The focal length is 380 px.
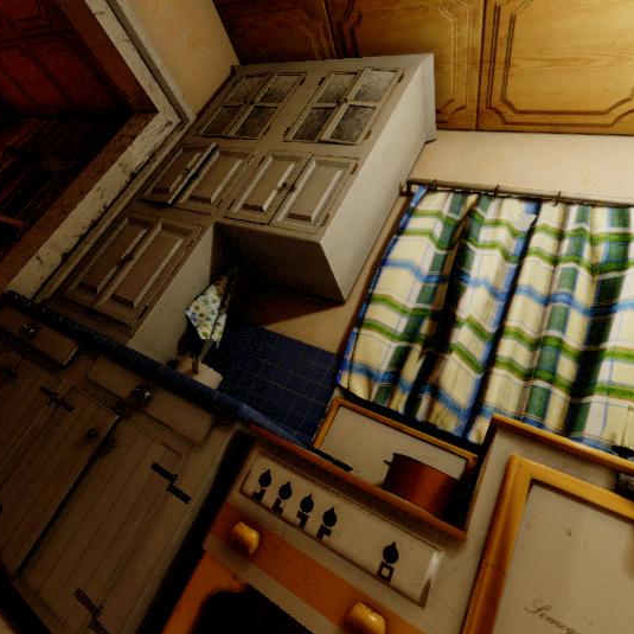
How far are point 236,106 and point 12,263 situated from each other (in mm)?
1560

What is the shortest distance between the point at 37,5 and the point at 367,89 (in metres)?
3.10

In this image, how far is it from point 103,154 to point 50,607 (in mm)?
2167

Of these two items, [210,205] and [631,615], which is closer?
[631,615]

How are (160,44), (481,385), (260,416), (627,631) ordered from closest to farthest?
(627,631) < (260,416) < (481,385) < (160,44)

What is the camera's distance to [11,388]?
1478 millimetres

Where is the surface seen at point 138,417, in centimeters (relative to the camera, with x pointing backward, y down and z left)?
(-125, 33, 60)

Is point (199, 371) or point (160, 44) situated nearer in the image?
point (199, 371)

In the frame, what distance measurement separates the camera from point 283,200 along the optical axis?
5.89ft

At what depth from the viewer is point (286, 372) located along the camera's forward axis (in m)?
1.88

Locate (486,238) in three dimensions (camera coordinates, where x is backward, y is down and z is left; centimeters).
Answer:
(-186, -38, -82)

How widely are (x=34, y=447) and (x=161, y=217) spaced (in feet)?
3.95

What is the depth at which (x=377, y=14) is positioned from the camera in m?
2.03

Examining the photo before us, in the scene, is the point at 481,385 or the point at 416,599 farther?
the point at 481,385

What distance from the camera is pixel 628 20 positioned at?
64.6 inches

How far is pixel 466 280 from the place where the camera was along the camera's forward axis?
173cm

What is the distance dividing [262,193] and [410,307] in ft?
3.00

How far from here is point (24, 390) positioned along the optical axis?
4.76 ft

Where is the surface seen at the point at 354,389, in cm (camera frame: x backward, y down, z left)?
(-170, 32, -17)

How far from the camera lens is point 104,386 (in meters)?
1.34

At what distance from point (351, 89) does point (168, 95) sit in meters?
1.11

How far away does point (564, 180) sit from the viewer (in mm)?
2006

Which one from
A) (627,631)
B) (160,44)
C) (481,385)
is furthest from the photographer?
(160,44)
